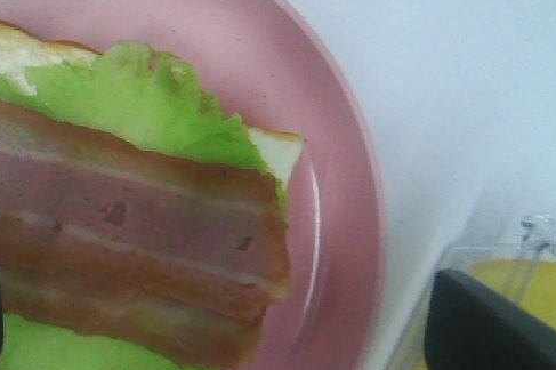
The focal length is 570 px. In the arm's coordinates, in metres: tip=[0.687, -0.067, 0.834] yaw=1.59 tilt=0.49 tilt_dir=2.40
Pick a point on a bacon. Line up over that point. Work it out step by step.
Bacon: pixel (127, 236)
Going straight down, the gripper lands at: (146, 255)
Offset right in the picture ≈ -0.006 m
Offset up in the picture ≈ 0.006 m
Picture right, in the arm's axes = (cos(yaw), sin(yaw)) = (cos(1.59), sin(1.59)) = (-0.019, 1.000)
Picture up, in the arm's axes = (-sin(yaw), cos(yaw)) = (-1.000, -0.019)
Move = offset right × picture right + offset up × picture up = -0.006 × (-0.019, 1.000) + 0.006 × (-1.000, -0.019) = (-0.006, -0.006) m
Target = tip + move = (0.687, -0.067) + (-0.006, -0.006) = (0.681, -0.073) m
Distance to move = √((-0.006)² + (-0.006)²) = 0.008 m
Lined up to begin with (within 0.02 m)? 0.008 < 0.02, so yes
